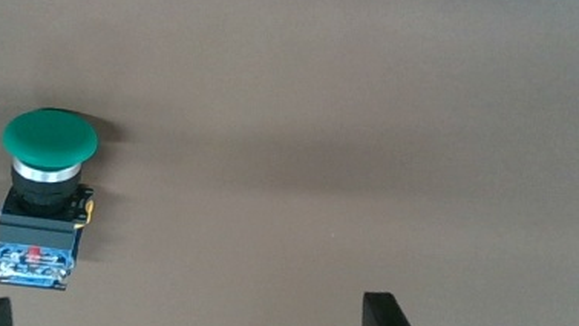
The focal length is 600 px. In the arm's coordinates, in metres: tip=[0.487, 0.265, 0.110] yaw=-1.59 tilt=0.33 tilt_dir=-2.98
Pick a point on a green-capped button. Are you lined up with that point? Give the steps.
Green-capped button: at (45, 138)
Spot straight below the gripper: (188, 117)
Offset right in the picture ≈ -0.059 m
Offset up in the picture ≈ 0.006 m (measured parallel to the ground, though from here the point appears below the landing spot)
Picture right, in the arm's axes = (cos(yaw), sin(yaw)) = (cos(-1.59), sin(-1.59)) = (-0.019, -1.000)
Picture up, in the arm's axes = (-sin(yaw), cos(yaw)) = (1.000, -0.019)
Move = offset right × picture right + offset up × picture up = -0.059 × (-0.019, -1.000) + 0.006 × (1.000, -0.019) = (0.007, 0.059) m
New position = tip + move = (0.487, 0.265) + (0.007, 0.059) = (0.494, 0.324) m
Distance to move = √(0.007² + 0.059²) = 0.059 m
Lined up (within 0.02 m)? 0.059 ≥ 0.02, so no
